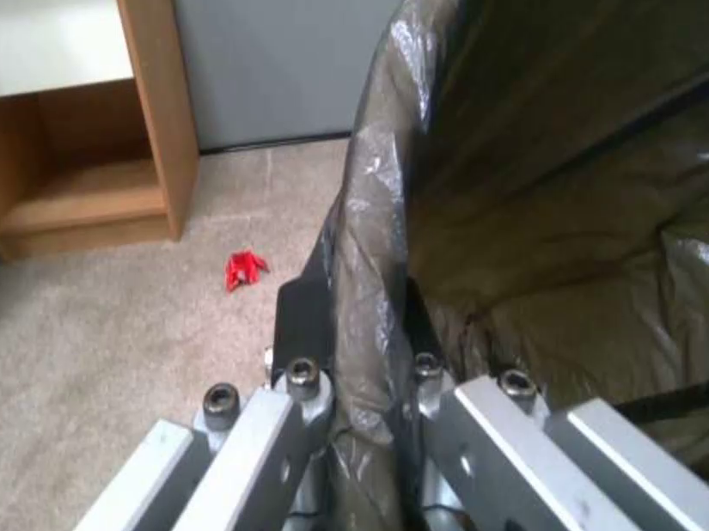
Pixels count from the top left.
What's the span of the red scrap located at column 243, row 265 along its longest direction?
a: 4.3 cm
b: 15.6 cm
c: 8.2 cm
c
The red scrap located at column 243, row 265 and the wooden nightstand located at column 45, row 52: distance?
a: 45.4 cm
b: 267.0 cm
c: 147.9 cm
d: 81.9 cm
a
